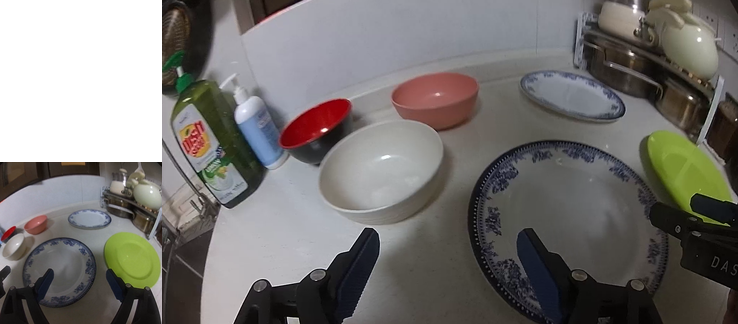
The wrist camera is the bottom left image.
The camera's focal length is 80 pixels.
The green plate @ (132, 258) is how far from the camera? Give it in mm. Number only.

190

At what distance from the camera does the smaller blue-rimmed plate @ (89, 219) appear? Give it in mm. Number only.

362

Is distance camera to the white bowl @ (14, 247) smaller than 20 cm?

no

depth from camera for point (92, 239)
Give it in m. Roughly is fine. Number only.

0.26

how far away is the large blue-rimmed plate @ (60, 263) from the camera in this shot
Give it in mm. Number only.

201

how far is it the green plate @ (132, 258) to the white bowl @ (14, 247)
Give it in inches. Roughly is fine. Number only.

18

